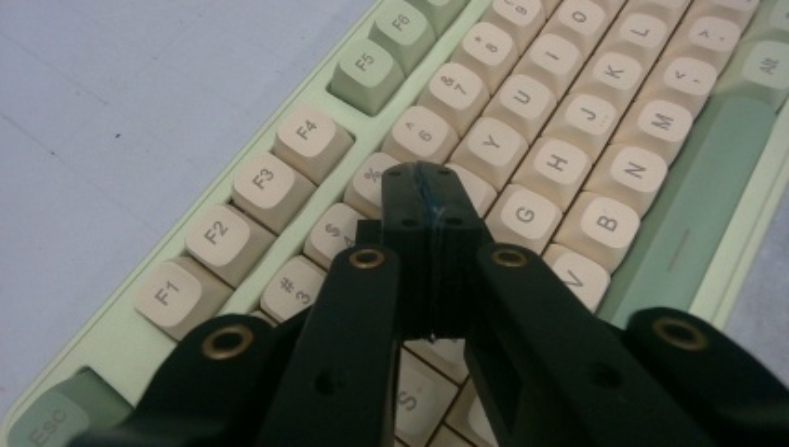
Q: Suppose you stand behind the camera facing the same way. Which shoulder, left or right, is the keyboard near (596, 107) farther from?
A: left
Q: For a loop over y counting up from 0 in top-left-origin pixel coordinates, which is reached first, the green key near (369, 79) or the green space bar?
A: the green key
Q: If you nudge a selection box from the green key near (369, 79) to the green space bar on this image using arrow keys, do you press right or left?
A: right
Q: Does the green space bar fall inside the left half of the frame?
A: no
